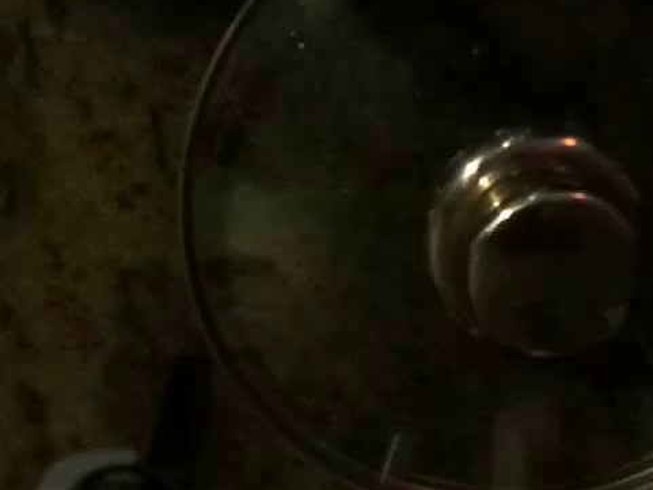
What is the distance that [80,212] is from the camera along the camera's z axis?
0.294 meters

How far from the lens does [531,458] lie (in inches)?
12.42

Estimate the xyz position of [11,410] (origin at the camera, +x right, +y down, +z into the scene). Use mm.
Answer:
(-100, 53, 311)

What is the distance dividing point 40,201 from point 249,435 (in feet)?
0.320

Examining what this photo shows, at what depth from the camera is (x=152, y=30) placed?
0.920 ft

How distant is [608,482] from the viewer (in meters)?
0.316

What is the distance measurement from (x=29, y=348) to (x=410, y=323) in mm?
118

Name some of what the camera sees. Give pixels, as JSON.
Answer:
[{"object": "round glass lid", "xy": [336, 273]}]

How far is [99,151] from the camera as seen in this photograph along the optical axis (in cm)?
28.9

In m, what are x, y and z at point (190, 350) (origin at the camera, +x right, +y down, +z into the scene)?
(-0.042, 0.033, 0.306)

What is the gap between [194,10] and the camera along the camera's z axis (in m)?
0.279

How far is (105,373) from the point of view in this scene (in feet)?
1.011

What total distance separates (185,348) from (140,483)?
193 millimetres

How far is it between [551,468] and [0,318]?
0.588 ft

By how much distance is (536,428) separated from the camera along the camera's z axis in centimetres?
31.3
